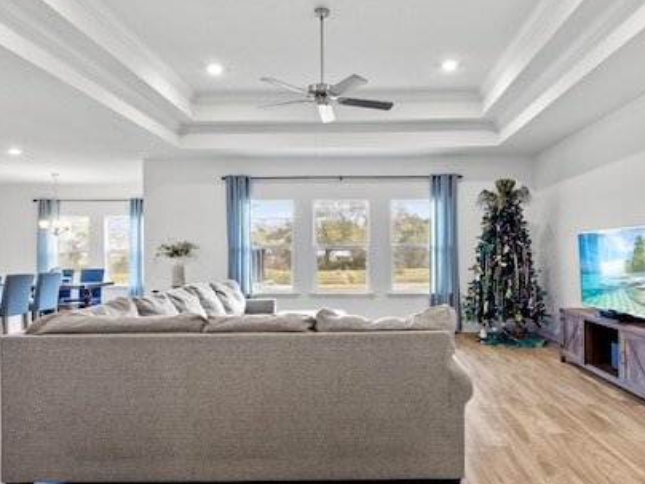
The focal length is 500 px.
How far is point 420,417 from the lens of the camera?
2294 millimetres

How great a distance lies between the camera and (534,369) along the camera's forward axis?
4.69 meters

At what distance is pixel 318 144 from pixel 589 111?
3145 mm

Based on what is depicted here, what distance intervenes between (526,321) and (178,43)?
17.4 ft

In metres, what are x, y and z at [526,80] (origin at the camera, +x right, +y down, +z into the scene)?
(1.90, -1.49, 4.65)

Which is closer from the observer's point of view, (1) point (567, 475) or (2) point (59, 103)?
(1) point (567, 475)

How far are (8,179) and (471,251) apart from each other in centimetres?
825

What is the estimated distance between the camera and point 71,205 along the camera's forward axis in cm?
992

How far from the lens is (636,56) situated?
3463mm

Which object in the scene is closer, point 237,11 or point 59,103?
point 237,11

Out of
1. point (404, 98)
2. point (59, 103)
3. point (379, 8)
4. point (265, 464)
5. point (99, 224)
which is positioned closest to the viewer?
point (265, 464)

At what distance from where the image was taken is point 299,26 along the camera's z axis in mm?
4225

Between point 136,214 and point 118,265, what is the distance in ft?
3.57

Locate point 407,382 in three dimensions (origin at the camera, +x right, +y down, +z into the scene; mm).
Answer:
(406, 666, 2314)

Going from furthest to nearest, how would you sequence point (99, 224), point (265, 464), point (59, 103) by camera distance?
1. point (99, 224)
2. point (59, 103)
3. point (265, 464)

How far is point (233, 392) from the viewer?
2368mm

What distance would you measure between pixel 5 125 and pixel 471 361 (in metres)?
5.60

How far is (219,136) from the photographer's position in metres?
6.55

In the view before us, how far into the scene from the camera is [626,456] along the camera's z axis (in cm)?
263

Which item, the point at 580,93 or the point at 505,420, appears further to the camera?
the point at 580,93

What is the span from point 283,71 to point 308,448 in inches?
153

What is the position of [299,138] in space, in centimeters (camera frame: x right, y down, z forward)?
(-28, -131, 653)

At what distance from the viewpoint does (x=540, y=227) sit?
264 inches
